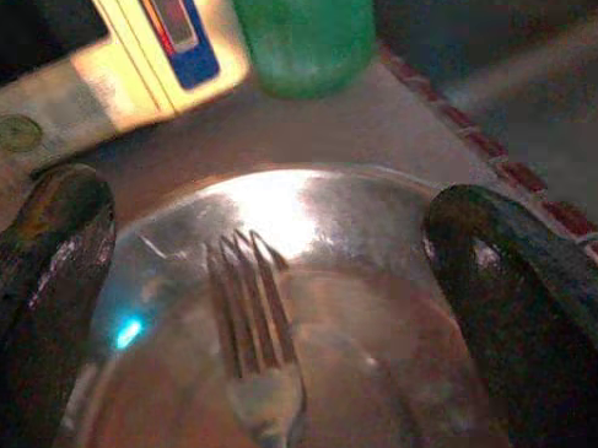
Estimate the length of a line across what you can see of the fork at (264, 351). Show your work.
Real size ~ 2.5 cm
Edges: (222, 358), (295, 347)
Apparent size = sqrt((295 - 222)**2 + (358 - 347)**2) = 74 px
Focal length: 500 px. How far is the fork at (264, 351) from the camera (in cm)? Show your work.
Distance = focal length * real size / apparent size = 500 * 2.5 / 74 = 16.9 cm
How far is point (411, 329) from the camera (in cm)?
15.4
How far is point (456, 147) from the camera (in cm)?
19.9
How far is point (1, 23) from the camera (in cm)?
17.7
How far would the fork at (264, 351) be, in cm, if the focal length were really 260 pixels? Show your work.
Distance = focal length * real size / apparent size = 260 * 2.5 / 74 = 8.8 cm
